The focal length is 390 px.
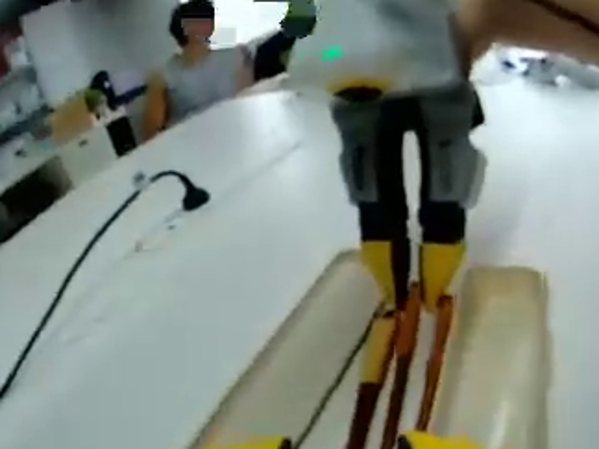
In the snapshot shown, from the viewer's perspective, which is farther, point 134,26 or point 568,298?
point 134,26

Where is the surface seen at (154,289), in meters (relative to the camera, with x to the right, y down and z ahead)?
(-0.136, 0.057, 0.340)

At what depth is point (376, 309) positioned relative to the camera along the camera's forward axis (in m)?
0.237

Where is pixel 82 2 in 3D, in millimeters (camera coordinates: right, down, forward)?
(-2882, -2923, 3826)

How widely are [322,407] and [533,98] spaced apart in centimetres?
57.7

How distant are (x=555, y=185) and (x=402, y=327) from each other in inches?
8.56

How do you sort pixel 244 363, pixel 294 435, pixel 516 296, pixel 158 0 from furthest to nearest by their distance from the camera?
pixel 158 0
pixel 244 363
pixel 516 296
pixel 294 435

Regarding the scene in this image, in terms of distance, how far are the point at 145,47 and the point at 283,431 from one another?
16.693 ft

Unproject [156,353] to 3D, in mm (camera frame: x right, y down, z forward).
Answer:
(-109, 92, 263)

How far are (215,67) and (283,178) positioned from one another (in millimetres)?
1198

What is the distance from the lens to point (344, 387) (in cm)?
19.6

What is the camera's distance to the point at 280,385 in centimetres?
20.9

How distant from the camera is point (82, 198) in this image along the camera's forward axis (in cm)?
74.5

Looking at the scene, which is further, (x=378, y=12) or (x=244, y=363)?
(x=244, y=363)

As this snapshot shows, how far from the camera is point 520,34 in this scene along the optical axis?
182 mm

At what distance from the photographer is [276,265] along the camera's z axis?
31.4 centimetres

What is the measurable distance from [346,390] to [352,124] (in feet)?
0.491

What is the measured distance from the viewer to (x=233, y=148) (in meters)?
0.649

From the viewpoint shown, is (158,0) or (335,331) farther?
(158,0)

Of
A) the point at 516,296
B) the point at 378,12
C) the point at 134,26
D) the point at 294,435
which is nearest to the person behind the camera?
the point at 378,12

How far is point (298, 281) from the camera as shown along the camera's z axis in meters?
0.287

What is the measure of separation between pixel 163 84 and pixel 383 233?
150.3 centimetres

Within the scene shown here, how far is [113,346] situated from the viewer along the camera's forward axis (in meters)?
0.284
